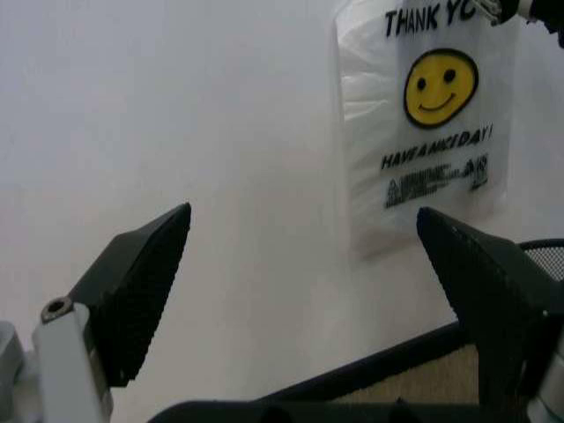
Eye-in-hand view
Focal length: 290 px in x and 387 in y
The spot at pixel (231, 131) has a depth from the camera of 42 cm.
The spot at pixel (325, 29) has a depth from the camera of 41 cm.
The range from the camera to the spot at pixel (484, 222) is 54 cm.
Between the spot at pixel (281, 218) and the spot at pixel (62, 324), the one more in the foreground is the spot at pixel (62, 324).
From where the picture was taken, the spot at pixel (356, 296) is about 53 cm away.
